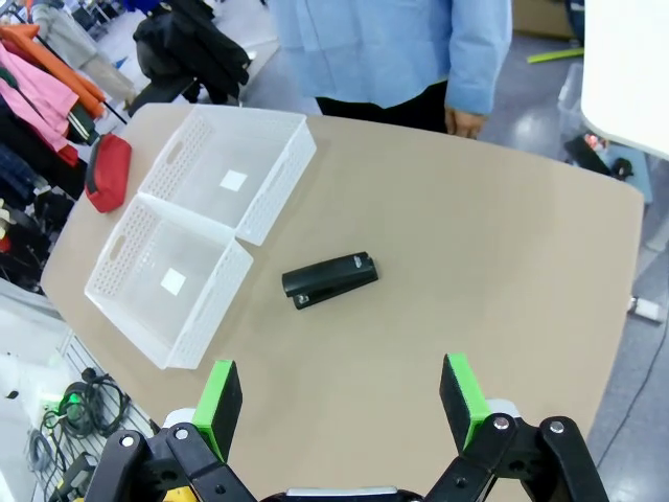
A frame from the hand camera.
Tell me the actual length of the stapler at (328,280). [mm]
115 millimeters
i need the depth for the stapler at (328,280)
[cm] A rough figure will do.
46 centimeters
